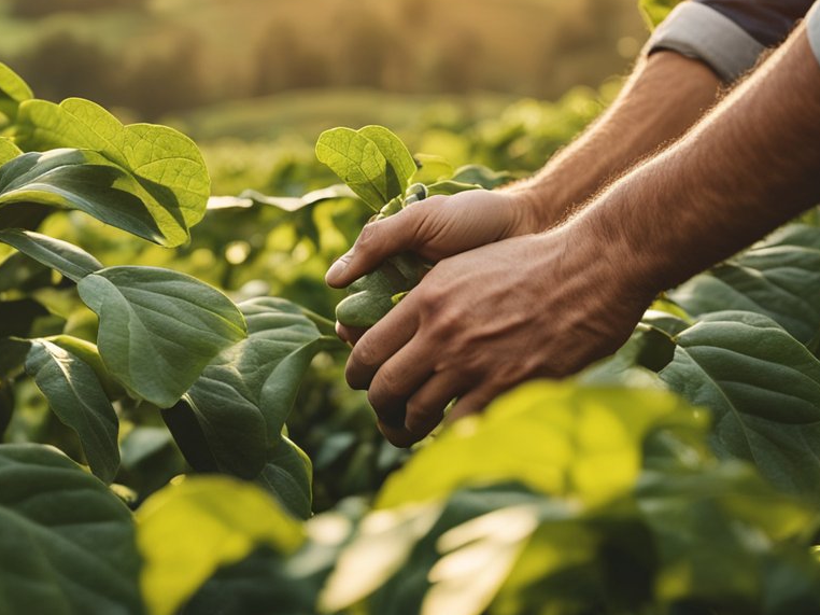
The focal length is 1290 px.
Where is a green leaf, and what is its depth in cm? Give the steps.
Position in the image: (545, 443)
Edges: (387, 479), (700, 414)
Size in pixels = √((700 - 387)² + (479 - 414)²) = 320 px
Actual size ≈ 15.0 cm
Distance = focal length · actual size / size in pixels = 1290 · 15.0 / 320 = 60.5 cm
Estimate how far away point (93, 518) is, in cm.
74.0
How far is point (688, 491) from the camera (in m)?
0.616
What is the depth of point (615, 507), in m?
0.612
